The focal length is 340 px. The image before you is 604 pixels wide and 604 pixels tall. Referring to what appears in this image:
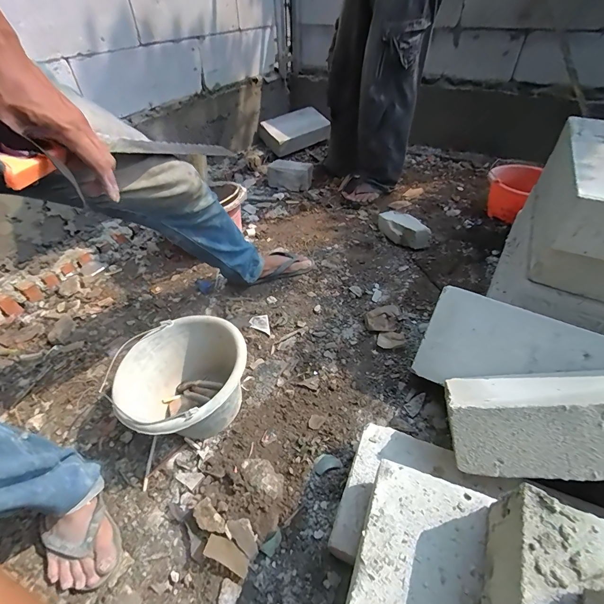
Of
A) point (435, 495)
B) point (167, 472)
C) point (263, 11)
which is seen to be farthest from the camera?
point (263, 11)

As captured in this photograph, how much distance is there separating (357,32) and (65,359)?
129.3 centimetres

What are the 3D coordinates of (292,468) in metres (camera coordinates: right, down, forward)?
(-0.018, 0.321, 0.645)

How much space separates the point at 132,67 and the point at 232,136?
1.856ft

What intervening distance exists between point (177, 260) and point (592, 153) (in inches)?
46.20

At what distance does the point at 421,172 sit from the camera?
5.487 feet

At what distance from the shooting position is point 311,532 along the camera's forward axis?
0.575 m

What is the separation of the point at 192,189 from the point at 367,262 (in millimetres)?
641

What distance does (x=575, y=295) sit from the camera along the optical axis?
0.639m

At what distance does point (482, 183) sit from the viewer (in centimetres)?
146.3

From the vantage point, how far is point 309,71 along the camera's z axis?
1.823 meters

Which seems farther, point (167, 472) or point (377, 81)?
point (377, 81)

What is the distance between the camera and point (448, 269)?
3.409ft

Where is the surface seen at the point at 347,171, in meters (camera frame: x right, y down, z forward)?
(0.205, -0.585, 1.507)

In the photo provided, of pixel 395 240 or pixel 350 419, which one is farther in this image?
pixel 395 240

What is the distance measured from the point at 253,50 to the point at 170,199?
1.407 meters

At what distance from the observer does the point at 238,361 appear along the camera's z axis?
0.636 m

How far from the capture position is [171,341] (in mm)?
741

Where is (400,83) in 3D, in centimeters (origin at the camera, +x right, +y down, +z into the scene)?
(32.3, -71.6, 109.8)

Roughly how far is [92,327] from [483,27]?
1.840 m

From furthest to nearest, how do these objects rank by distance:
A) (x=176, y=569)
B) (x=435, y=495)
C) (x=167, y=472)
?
1. (x=167, y=472)
2. (x=176, y=569)
3. (x=435, y=495)

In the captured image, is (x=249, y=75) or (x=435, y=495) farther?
(x=249, y=75)

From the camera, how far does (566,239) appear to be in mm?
577
